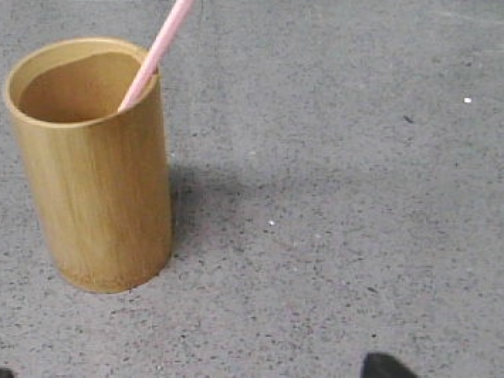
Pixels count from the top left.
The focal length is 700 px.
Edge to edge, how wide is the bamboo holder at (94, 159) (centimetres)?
about 7.4 centimetres

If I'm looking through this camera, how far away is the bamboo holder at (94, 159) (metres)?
about 0.347 metres

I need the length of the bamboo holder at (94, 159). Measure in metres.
about 0.148 metres

